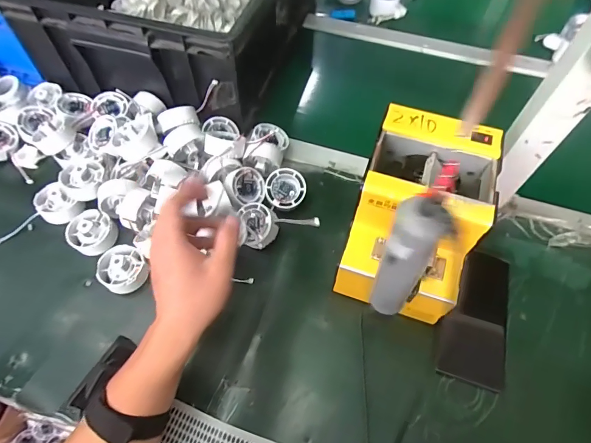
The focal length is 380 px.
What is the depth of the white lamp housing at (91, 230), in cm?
47.9
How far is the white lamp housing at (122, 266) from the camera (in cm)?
45.8
